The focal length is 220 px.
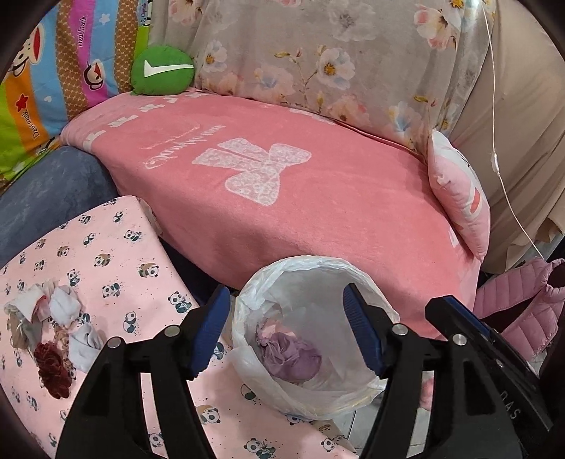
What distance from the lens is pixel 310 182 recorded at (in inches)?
18.17

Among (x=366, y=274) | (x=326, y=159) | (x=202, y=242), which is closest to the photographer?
(x=366, y=274)

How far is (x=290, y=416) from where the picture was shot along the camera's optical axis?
0.19m

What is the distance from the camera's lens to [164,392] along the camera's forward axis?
0.05 meters

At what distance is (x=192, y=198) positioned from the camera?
14.78 inches

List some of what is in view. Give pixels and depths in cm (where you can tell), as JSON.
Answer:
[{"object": "green cushion", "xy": [161, 74], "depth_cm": 70.8}, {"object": "pink blanket", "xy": [283, 198], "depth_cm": 40.5}, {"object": "dark red scrap", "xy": [53, 369]}, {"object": "pink pillow", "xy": [459, 198], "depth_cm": 45.7}, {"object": "panda-print pink cover", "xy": [117, 268], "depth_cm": 26.7}, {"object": "white liner", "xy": [318, 263], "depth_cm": 34.1}]

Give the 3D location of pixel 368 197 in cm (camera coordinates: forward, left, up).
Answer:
(47.4, -18.5, 7.9)

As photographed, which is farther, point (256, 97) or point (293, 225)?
point (256, 97)

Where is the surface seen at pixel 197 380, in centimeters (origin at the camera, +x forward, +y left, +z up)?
(20.1, 10.9, -18.0)

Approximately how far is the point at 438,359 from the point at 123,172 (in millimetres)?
632

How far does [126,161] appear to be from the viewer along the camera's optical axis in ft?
1.32

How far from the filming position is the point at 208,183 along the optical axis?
38.4cm

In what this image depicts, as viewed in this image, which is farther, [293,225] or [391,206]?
[391,206]

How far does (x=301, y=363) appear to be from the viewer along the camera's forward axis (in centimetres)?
38.6

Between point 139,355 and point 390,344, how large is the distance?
102 mm

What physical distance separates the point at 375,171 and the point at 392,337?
57.8 centimetres

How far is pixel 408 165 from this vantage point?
67.5 cm

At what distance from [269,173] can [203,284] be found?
0.32 meters
